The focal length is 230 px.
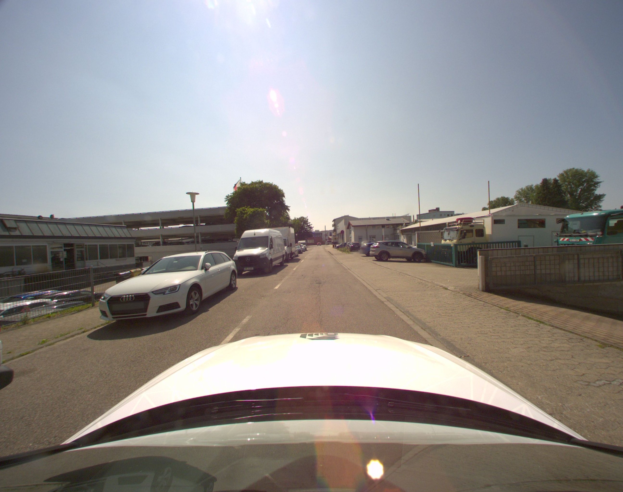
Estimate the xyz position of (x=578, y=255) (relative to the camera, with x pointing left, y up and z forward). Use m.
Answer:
(-7.55, -0.30, 6.70)

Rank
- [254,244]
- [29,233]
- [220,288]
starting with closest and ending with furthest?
1. [220,288]
2. [254,244]
3. [29,233]

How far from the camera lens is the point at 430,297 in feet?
21.3

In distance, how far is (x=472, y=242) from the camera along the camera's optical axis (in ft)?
51.0

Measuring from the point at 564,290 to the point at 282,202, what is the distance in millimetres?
34172

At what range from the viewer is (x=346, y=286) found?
8.77m

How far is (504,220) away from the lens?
15.3 meters

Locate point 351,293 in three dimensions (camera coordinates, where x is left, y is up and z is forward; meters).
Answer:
(-1.18, -1.57, 7.60)

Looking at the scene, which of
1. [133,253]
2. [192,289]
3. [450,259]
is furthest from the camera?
[133,253]

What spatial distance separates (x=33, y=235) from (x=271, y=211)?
2590cm

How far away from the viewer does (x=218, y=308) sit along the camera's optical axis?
6464mm

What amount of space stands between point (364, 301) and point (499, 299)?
331 cm

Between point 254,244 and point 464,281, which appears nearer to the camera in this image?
point 464,281

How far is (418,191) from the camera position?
2105 cm

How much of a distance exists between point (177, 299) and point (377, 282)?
22.4 feet

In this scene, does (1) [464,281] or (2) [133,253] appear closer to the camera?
(1) [464,281]

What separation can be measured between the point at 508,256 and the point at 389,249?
1173 centimetres

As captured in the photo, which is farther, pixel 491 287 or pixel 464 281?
pixel 464 281

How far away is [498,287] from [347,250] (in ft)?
84.9

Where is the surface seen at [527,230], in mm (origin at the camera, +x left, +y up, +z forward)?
(-13848, 900, 15260)

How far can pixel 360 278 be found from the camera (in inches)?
412

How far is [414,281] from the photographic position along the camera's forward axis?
9.12 m

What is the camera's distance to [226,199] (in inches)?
1401
